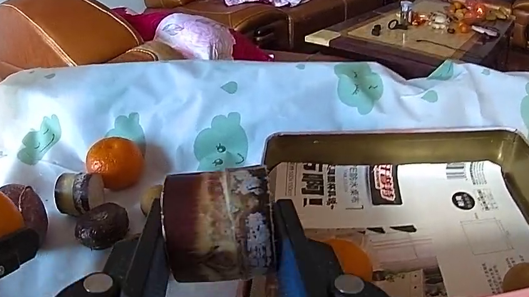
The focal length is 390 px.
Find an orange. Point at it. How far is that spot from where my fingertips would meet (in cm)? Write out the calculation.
Where the fingertips would meet: pixel (222, 217), depth ≈ 12.9 cm
Orange: pixel (115, 159), depth ≈ 29.9 cm
Ahead = object depth − fingertip depth = 29.9 − 12.9 = 17.0 cm
Right of the fingertips ≈ -8.4 cm
Down from the fingertips ≈ 0.2 cm
Straight-line distance = √(ahead² + right² + down²) = √(17.0² + (-8.4)² + 0.2²) = 19.0 cm
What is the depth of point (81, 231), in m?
0.24
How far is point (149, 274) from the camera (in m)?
0.08
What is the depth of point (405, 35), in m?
1.60
